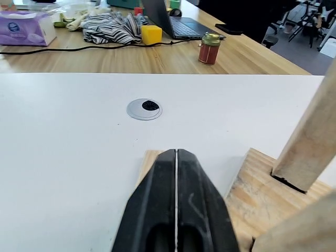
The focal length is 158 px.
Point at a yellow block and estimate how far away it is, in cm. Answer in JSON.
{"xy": [151, 34], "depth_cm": 49.3}
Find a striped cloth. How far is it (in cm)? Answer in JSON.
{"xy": [110, 26], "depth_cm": 47.4}
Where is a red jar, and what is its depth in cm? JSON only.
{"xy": [209, 48], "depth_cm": 43.9}
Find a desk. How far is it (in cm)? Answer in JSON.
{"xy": [158, 57], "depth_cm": 46.0}
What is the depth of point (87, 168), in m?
0.18
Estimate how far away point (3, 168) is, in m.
0.17
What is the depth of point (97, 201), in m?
0.16
